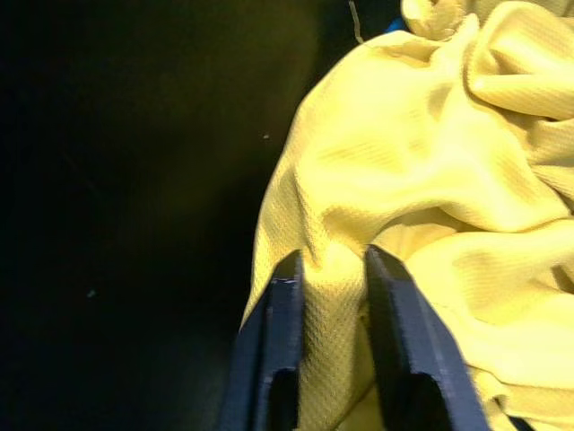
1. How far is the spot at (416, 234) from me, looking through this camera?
About 123 millimeters.
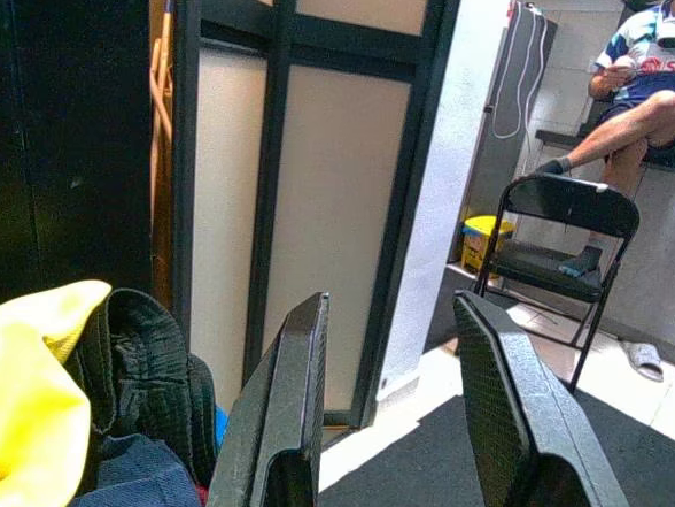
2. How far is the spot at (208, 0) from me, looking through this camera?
About 706 millimeters.
